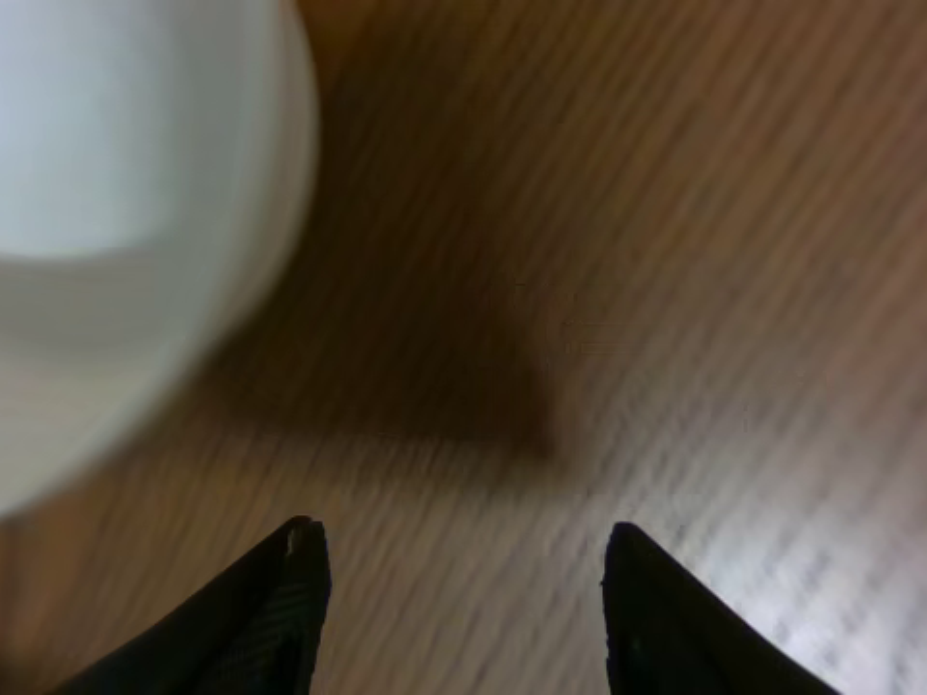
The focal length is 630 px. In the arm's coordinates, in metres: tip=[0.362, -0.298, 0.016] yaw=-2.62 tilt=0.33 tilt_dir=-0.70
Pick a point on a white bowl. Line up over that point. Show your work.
White bowl: at (20, 358)
Going straight down, the gripper lands at: (472, 512)
Offset right in the picture ≈ -0.092 m
Offset up in the picture ≈ 0.028 m
Picture right, in the arm's axes = (cos(yaw), sin(yaw)) = (cos(-2.62), sin(-2.62)) = (-0.867, -0.498)
Picture up, in the arm's axes = (-sin(yaw), cos(yaw)) = (0.498, -0.867)
Move = offset right × picture right + offset up × picture up = -0.092 × (-0.867, -0.498) + 0.028 × (0.498, -0.867) = (0.094, 0.022) m
Target = tip + move = (0.362, -0.298) + (0.094, 0.022) = (0.456, -0.276) m
Length of the move = √(0.094² + 0.022²) = 0.097 m
Already lined up (within 0.02 m)? 0.097 ≥ 0.02, so no
